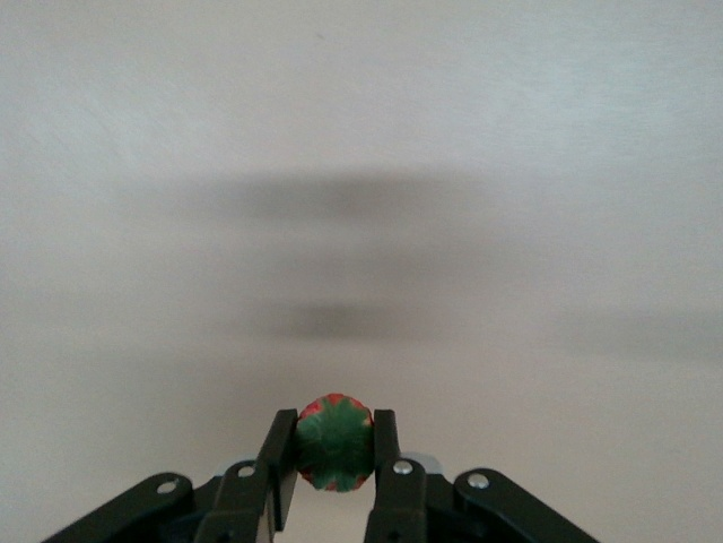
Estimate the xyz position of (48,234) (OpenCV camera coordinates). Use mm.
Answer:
(-268, -33, 367)

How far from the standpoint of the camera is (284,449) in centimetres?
13.2

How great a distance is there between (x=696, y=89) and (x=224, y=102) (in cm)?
29.5

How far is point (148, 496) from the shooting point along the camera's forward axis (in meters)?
0.104

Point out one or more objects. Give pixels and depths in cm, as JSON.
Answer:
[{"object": "held strawberry", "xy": [336, 444], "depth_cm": 14.2}]

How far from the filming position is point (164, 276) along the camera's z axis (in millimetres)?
355

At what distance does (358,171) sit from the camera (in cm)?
30.0

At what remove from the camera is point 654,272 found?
280 mm

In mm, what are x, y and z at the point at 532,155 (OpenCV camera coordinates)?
(106, -74, 275)

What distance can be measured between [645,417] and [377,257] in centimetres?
22.2

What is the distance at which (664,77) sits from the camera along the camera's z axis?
249mm

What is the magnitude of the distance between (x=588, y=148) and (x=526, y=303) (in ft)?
0.350

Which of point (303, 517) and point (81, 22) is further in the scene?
point (303, 517)

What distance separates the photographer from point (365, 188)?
303mm

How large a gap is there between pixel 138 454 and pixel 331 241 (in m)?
0.292

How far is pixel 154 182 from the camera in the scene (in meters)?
0.334

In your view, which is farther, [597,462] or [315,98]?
[597,462]
